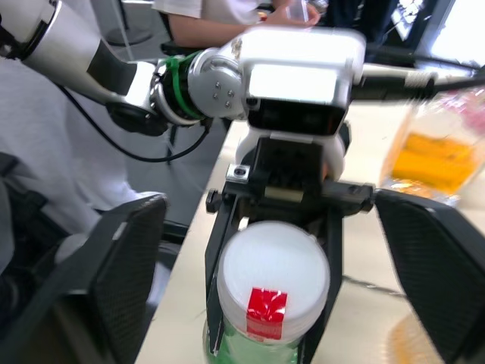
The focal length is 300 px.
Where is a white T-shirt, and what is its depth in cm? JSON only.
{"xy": [228, 11], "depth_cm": 88.7}
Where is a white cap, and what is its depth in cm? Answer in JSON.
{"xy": [273, 255], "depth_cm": 10.4}
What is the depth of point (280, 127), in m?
0.128
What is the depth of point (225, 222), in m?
0.140
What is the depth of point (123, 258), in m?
0.066
